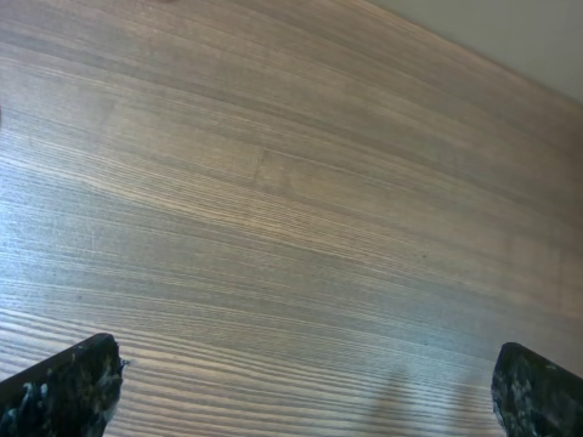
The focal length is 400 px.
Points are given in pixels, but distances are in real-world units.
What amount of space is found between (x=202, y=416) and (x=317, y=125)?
34.6cm

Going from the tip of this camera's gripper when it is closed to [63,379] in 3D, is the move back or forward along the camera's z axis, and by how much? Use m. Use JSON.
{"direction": "back", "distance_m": 0.019}

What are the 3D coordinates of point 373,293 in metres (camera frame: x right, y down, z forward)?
(0.097, 0.088, 0.461)

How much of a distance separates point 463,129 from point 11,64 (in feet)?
1.825

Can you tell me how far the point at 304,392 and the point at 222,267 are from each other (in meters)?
0.156

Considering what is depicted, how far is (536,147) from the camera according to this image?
61.2cm

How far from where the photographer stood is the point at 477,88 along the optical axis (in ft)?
1.973

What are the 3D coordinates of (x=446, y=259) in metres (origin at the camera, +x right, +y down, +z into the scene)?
(0.203, 0.053, 0.506)

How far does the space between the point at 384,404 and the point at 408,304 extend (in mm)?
118

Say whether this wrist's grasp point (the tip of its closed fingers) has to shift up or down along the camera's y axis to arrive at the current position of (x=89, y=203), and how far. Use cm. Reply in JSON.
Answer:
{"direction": "up", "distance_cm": 4.9}

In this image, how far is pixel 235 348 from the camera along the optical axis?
39.9 centimetres

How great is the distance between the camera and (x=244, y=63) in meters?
0.480

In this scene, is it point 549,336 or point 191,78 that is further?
point 549,336

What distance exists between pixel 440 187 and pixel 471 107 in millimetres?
157

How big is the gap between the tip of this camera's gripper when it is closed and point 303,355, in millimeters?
342

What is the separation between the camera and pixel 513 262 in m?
0.541

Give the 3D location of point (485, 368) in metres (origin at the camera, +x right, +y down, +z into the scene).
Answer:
(0.247, 0.191, 0.486)

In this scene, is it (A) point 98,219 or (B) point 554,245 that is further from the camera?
(B) point 554,245

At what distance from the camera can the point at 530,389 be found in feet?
0.258

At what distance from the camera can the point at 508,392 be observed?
8.7 cm

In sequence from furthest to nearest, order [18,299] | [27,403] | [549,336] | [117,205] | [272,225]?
1. [549,336]
2. [272,225]
3. [117,205]
4. [18,299]
5. [27,403]

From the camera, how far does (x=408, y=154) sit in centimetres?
52.6

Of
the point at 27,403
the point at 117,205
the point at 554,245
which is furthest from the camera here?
the point at 554,245

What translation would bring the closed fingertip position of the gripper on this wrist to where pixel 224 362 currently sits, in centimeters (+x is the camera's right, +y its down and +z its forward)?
(-7.1, 10.8, 29.8)

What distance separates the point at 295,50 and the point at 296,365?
0.383 meters

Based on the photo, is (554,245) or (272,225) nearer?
(272,225)

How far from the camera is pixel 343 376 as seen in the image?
1.398ft
